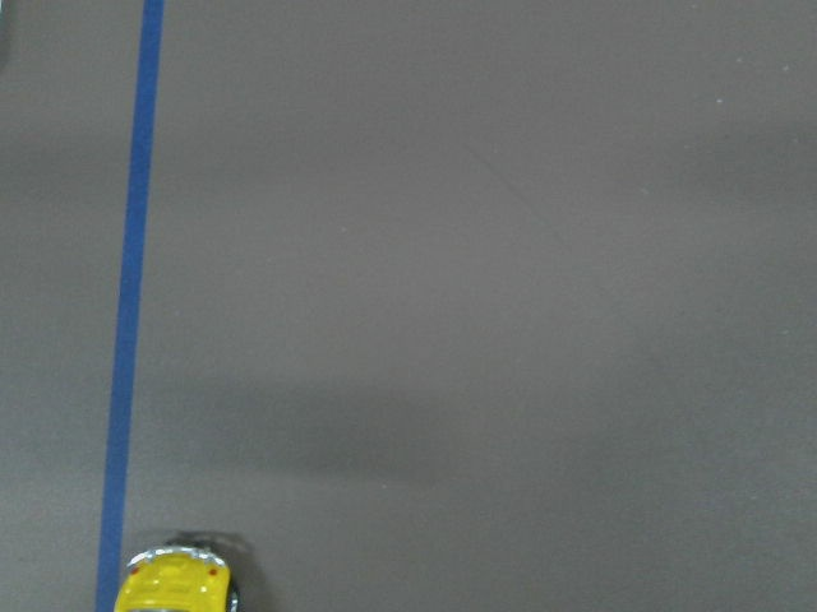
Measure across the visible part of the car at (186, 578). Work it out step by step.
Actual size ≈ 4.2 cm
Endpoints: (127, 578), (232, 578)
Apparent size = 232 - 127 = 105 px
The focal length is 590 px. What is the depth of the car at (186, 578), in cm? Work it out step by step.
Distance from the camera = focal length * actual size / apparent size = 590 * 4.2 / 105 = 23.6 cm
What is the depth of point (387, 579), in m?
0.247
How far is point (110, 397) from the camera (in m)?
0.266
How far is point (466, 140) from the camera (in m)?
0.259
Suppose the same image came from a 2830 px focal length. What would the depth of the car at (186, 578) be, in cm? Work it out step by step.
Distance from the camera = focal length * actual size / apparent size = 2830 * 4.2 / 105 = 113.2 cm
